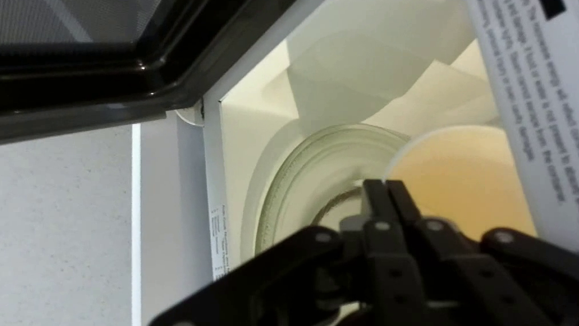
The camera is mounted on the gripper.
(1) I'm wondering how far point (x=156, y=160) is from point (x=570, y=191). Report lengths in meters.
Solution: about 0.27 m
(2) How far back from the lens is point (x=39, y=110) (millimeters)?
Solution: about 239 mm
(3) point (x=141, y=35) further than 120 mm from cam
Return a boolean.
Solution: true
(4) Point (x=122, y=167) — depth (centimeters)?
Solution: about 83 cm
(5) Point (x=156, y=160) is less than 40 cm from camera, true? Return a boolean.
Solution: true
